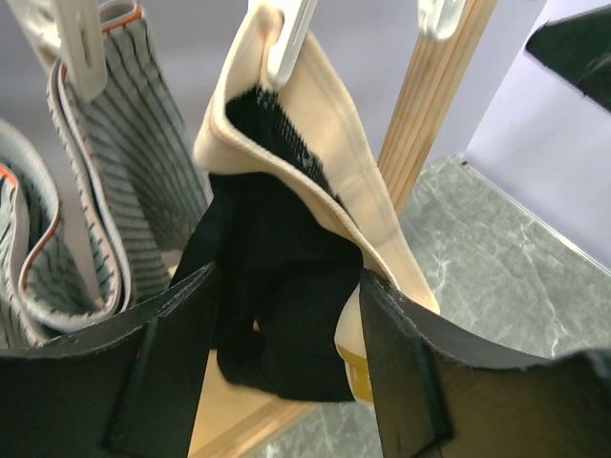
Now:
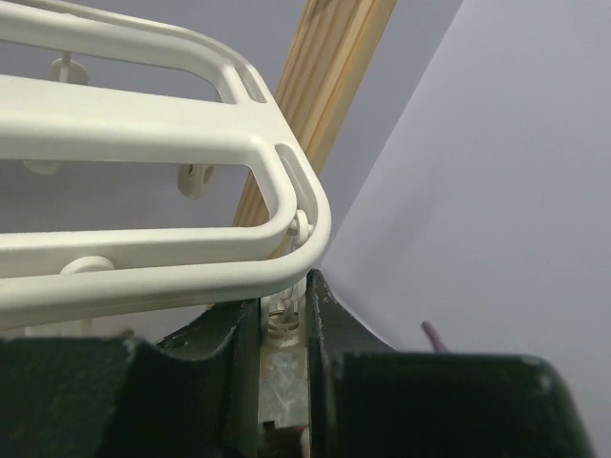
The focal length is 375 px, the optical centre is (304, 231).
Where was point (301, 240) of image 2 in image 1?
moved
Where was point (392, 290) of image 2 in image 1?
[553, 163]
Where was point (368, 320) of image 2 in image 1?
[521, 200]
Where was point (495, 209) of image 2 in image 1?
out of view
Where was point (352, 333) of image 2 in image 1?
on the gripper
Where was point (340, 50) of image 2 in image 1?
out of view
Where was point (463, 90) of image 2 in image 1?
out of view
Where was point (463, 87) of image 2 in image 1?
out of view
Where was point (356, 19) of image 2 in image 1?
out of view
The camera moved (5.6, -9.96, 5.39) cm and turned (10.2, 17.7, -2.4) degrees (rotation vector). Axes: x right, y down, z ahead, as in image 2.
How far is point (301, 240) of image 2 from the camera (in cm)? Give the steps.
Same point in image 1: it moved, so can't triangulate
Estimated depth ~ 11.5 cm
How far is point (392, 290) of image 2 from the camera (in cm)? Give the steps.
Same point in image 1: (553, 163)
Lens distortion: small
With the camera's turn undone = (553, 163) rotated by (-10.2, -17.7, 2.4) degrees = (409, 242)
Shift in y = 242 - 290 = -48 px
Pixels from centre = 242 - 231 = 11 px
Depth = (focal length * move down - pixels from centre * move ahead) / shift = (375 * (-9.96) - 11 * 5.39) / (-48) = (-3735 - 59.29) / (-48) = -3794.29 / (-48) = 79.0 cm
